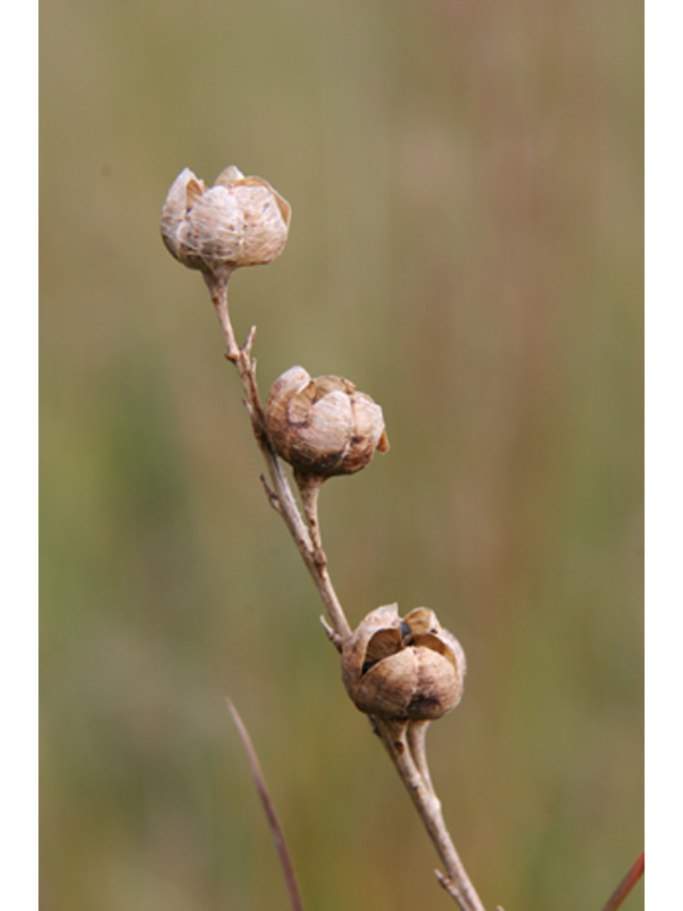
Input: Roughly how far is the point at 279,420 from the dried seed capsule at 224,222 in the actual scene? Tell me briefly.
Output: ~14 millimeters
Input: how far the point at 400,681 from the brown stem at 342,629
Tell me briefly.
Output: It's about 5 millimeters.
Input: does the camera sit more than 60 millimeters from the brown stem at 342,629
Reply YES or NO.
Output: YES
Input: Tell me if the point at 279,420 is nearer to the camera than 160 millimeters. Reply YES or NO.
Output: YES
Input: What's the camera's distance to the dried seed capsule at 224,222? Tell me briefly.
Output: It's about 95 millimeters away.
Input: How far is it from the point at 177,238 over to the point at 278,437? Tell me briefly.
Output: Straight line: 15 millimeters.
